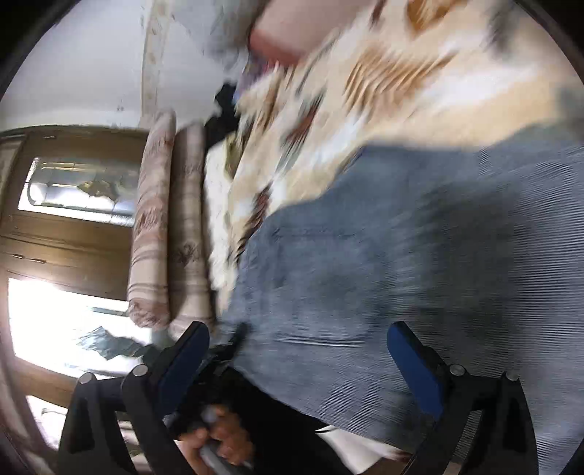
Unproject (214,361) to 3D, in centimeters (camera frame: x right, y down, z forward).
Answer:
(-8.5, 11.0, 20.8)

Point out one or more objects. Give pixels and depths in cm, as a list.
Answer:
- jeans (401, 255): 14.5 cm

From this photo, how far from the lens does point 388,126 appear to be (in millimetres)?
174

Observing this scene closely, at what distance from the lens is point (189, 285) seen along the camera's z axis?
1.658ft

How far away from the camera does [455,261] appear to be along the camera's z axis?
110 millimetres

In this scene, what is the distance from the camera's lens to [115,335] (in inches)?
35.04

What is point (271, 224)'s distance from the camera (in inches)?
9.16

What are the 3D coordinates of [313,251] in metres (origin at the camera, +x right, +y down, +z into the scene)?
(0.016, -0.005, 0.203)

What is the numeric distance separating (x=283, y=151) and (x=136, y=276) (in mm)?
429

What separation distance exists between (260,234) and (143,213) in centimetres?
42.5

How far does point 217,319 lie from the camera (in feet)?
1.776

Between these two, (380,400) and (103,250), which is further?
(103,250)

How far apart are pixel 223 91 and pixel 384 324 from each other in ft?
3.373

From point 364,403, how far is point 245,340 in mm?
174

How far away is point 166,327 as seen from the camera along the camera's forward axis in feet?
1.610

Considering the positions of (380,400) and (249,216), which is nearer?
(380,400)

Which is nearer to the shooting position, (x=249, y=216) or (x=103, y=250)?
(x=249, y=216)

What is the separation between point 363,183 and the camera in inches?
6.53
